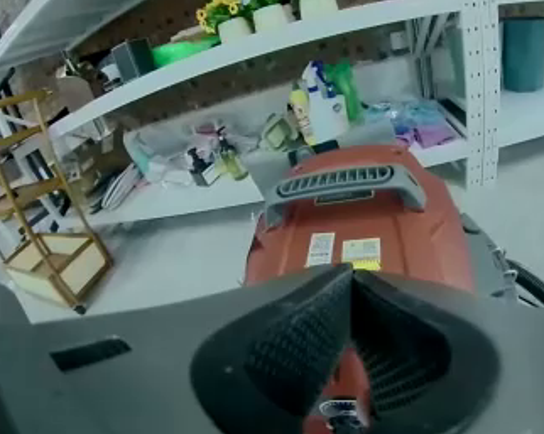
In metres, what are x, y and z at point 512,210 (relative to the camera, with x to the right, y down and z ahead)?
(0.678, 0.025, 0.536)

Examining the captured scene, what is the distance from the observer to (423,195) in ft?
0.623

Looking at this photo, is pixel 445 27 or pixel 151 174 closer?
pixel 445 27

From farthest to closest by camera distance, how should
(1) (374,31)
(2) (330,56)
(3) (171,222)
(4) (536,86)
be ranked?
(3) (171,222), (2) (330,56), (1) (374,31), (4) (536,86)

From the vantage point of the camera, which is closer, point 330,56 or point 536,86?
point 536,86

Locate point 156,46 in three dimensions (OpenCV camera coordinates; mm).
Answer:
(-701, -869, 1232)

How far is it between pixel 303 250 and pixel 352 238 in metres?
0.044

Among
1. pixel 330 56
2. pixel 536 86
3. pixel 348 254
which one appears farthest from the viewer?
pixel 330 56

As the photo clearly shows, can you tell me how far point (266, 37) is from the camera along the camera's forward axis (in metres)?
0.522

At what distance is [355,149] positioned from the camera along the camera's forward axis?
29.3cm

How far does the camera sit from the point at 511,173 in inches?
23.92

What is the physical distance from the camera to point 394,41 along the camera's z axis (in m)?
0.897

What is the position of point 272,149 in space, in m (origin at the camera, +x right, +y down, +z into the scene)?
(-0.004, -0.257, 0.985)

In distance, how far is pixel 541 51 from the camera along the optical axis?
42.7cm

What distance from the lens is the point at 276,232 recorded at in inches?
10.10

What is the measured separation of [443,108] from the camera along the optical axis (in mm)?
866

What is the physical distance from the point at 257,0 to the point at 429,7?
53.5cm

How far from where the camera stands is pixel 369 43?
3.114ft

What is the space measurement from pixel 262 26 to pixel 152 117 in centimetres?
110.2

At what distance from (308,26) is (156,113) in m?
1.329

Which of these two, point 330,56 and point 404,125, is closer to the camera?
point 404,125

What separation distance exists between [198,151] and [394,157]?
844 mm

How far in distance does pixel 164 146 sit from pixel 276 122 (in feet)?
3.245
